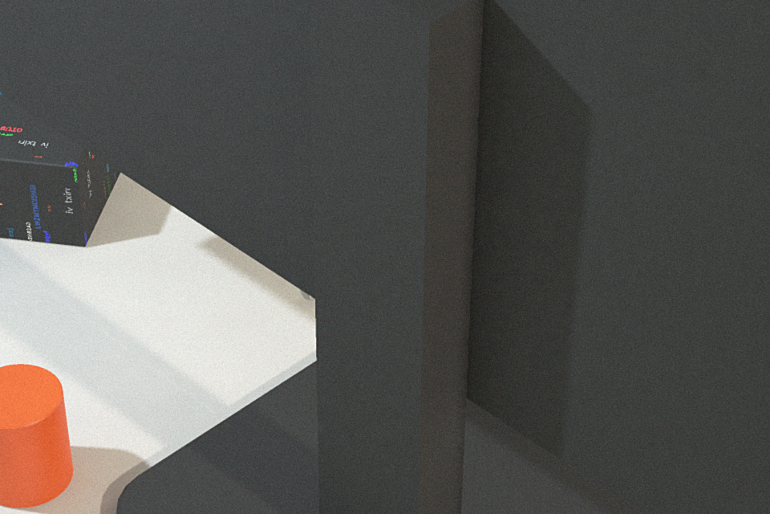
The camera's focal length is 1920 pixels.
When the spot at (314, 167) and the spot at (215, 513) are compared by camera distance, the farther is the spot at (215, 513).
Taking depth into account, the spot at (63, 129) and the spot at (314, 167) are 21.2 cm apart.
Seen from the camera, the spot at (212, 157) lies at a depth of 77.4 cm.
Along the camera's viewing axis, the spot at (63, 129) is 85.3 cm out.
